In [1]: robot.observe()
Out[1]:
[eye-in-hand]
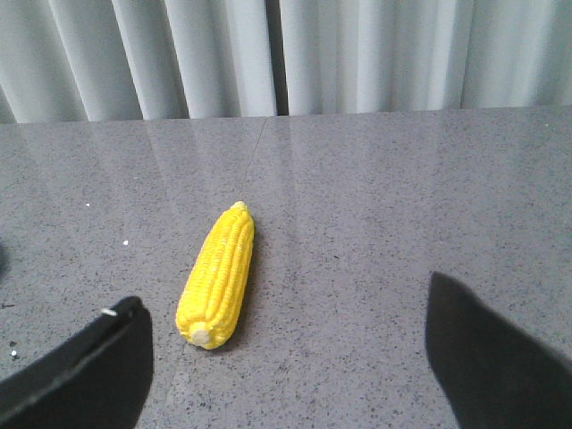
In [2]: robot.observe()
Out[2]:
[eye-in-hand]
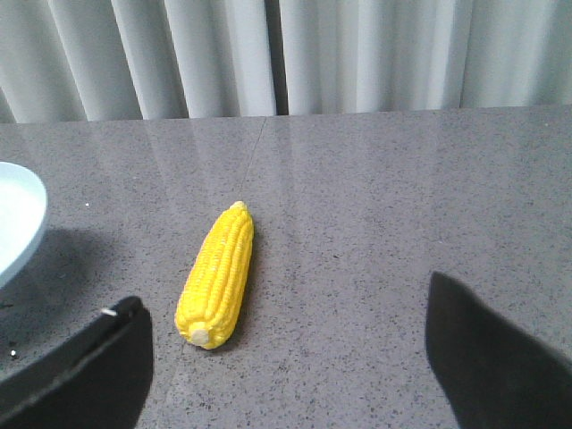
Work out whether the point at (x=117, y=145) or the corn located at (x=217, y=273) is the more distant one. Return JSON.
{"answer": "point at (x=117, y=145)"}
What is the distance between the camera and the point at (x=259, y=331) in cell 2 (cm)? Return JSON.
{"answer_cm": 37.0}
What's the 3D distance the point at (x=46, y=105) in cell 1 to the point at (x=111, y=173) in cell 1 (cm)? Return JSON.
{"answer_cm": 30.0}
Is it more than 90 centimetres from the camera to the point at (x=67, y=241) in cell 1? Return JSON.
{"answer": false}
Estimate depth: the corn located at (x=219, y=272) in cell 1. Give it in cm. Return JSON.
{"answer_cm": 36.4}
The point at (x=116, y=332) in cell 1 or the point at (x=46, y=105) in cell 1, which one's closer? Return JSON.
{"answer": "point at (x=116, y=332) in cell 1"}
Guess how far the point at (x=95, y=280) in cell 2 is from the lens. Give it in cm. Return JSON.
{"answer_cm": 43.8}
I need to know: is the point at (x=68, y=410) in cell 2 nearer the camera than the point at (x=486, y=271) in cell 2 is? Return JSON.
{"answer": true}
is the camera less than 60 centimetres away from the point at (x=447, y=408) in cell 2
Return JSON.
{"answer": true}
